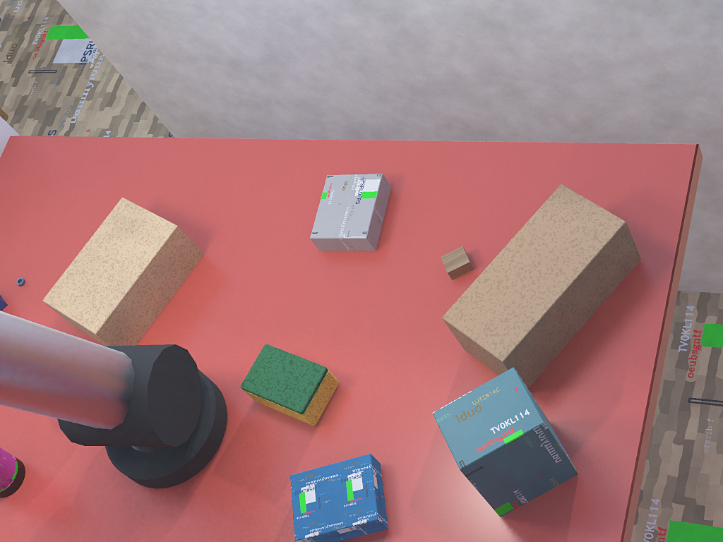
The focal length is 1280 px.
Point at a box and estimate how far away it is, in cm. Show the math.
Pixel: (504, 443)
Endpoints: (460, 468), (547, 419)
Size in pixels = √((547 − 460)² + (468 − 419)²) = 100 px
True size ≈ 8.8 cm
Depth = focal length × true size ÷ size in pixels = 1280 × 8.8 ÷ 100 = 112.6 cm
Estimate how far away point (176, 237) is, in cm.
148.2
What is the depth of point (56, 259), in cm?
162.1
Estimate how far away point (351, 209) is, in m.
1.44
